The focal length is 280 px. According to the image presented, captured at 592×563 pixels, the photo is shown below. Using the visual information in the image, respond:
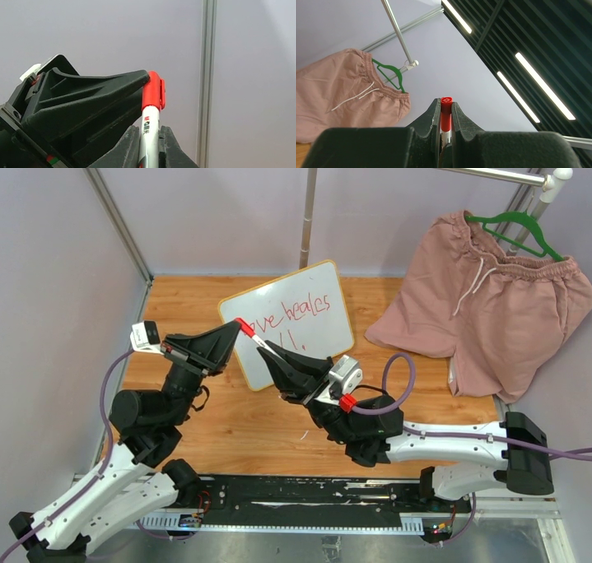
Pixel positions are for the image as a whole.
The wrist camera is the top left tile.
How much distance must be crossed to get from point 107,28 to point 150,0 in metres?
0.146

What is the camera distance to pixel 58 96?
0.227 metres

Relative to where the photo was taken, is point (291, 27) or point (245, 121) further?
point (245, 121)

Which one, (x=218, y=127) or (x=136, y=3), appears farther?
(x=218, y=127)

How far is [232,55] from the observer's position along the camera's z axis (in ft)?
2.782

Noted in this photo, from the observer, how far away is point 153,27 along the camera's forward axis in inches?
31.72

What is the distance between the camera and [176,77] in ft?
2.844

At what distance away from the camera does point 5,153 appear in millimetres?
207

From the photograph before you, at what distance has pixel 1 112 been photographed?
18.0 cm

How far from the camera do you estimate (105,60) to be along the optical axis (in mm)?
765

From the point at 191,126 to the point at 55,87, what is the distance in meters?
0.748

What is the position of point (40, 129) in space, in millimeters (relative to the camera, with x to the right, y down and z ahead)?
(-69, 29, 180)

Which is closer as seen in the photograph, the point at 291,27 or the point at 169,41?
the point at 291,27

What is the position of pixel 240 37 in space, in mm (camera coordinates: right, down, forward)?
(273, -137, 817)

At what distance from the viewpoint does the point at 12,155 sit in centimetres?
20.7

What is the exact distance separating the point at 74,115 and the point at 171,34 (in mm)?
686

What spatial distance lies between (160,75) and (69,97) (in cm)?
64.6
